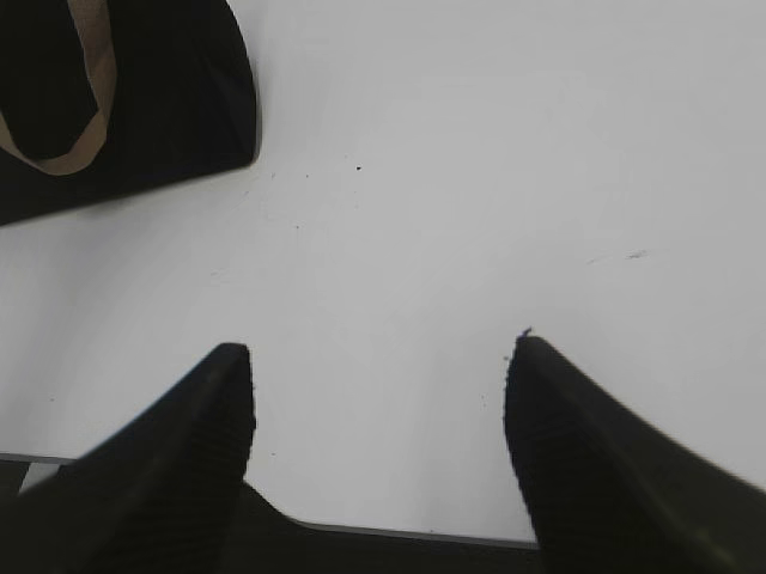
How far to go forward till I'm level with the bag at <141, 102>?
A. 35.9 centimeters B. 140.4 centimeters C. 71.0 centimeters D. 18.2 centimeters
A
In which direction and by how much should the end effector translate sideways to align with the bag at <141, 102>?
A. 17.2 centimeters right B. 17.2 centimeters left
B
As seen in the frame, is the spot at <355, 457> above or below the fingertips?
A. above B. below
B
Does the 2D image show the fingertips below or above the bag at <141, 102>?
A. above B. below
B
